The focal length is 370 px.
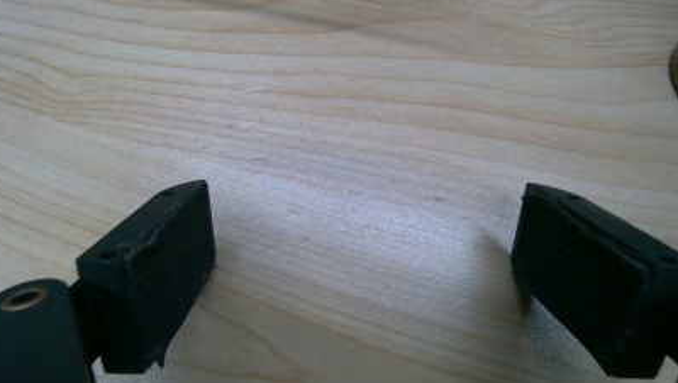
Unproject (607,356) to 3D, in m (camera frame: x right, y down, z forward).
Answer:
(0.045, 0.027, 0.061)

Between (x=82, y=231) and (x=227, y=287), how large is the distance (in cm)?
4.7

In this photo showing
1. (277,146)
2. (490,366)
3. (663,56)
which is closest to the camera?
(490,366)

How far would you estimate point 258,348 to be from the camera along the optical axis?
9.1 centimetres

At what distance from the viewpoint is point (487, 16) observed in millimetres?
146

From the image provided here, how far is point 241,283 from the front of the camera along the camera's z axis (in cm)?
9.8

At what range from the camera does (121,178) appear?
111 mm

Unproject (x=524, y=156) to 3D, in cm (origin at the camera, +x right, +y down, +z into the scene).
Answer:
(5.9, -1.1, 11.7)

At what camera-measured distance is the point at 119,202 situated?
10.7 cm

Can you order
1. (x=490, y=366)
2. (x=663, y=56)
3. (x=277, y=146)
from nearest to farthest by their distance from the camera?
(x=490, y=366) → (x=277, y=146) → (x=663, y=56)

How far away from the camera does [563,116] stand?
12.5 cm

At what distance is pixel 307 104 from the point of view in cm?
12.5

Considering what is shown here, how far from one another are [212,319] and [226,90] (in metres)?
0.076

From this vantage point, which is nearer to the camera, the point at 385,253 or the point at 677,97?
the point at 385,253

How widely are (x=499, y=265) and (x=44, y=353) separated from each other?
99 mm

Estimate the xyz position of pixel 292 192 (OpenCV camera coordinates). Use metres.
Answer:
(-0.014, 0.000, 0.110)

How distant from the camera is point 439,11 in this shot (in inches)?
5.78

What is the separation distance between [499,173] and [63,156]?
0.137m

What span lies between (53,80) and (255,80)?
72mm

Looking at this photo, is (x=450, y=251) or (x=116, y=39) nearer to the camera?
(x=450, y=251)

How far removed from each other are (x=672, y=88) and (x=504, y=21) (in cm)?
6.2

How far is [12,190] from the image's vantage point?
108mm

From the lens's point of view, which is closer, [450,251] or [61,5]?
[450,251]
